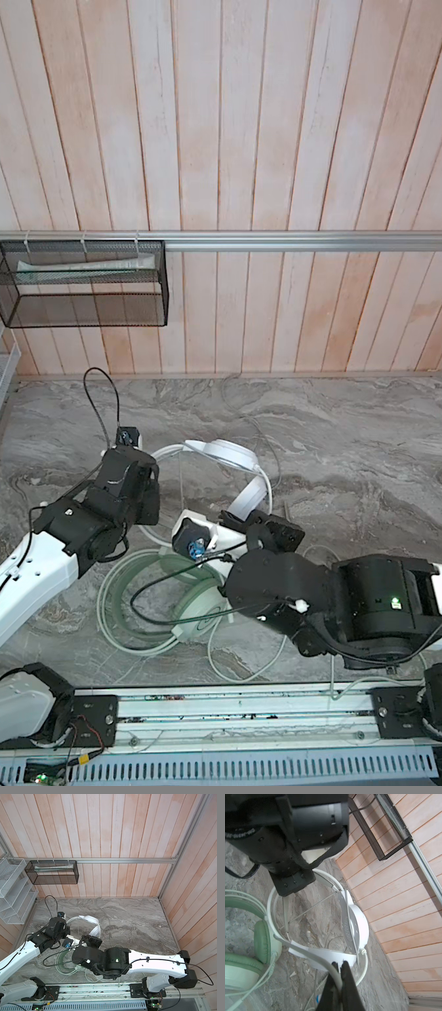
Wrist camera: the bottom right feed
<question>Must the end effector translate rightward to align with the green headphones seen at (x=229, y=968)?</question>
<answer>Nope.</answer>
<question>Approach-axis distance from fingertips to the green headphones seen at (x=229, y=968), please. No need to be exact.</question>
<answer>8 centimeters.</answer>
